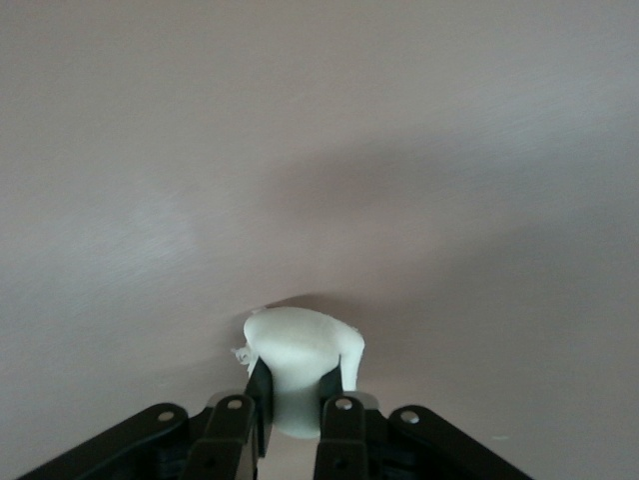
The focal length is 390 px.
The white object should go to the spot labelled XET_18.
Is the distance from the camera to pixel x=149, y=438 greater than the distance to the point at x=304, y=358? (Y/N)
N.
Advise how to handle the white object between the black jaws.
Grip it gently and steadily.
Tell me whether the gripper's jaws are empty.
No, they aren't.
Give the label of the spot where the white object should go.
XET_18
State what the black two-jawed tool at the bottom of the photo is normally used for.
It is used for grasping and holding objects.
